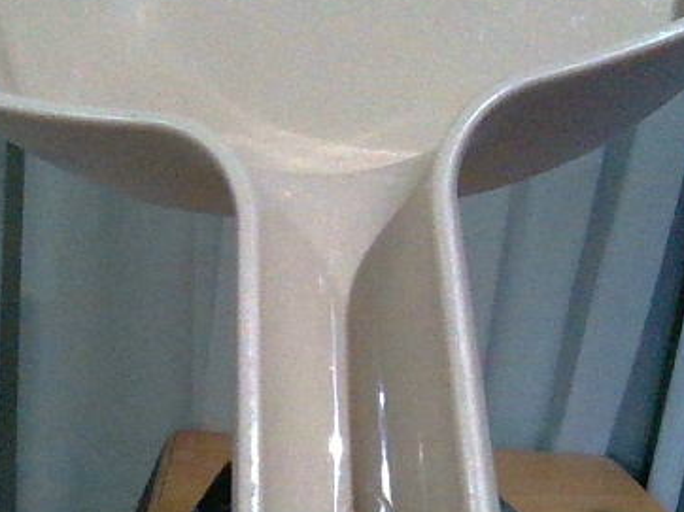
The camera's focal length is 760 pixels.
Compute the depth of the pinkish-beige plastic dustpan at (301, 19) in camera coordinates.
187 millimeters

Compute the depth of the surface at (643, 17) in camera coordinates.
177 millimeters

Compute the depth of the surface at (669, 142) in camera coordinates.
778 millimeters

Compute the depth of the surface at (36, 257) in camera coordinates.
623 millimeters

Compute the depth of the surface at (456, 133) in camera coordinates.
92 millimeters

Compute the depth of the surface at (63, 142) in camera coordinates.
108 millimeters

